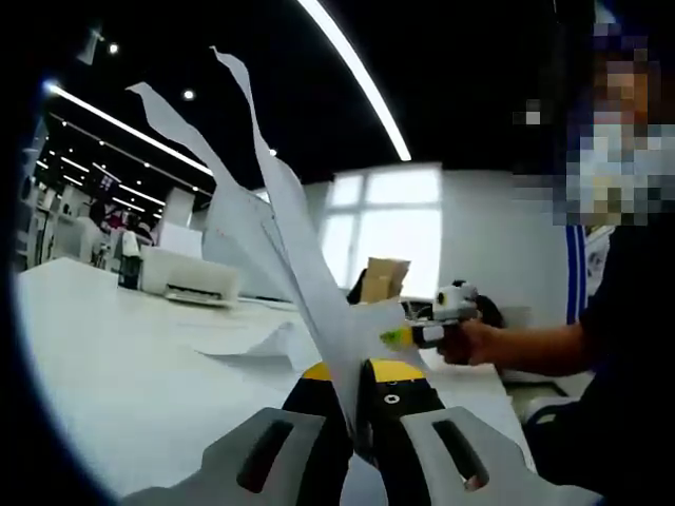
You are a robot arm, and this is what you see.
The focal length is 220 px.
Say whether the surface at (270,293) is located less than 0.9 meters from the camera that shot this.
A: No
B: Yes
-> A: No
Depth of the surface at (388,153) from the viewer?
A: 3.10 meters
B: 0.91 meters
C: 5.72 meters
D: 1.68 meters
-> A: 3.10 meters
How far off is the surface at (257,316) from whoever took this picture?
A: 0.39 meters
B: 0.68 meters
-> B: 0.68 meters
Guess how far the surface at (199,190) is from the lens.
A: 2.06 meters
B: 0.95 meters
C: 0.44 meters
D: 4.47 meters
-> D: 4.47 meters
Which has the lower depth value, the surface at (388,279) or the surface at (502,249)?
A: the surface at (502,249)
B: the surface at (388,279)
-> B: the surface at (388,279)
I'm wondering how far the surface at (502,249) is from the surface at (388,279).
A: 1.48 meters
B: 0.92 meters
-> A: 1.48 meters
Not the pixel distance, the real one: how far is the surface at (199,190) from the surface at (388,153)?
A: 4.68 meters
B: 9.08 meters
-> A: 4.68 meters
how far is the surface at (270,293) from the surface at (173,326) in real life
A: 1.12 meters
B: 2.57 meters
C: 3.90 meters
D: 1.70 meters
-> A: 1.12 meters
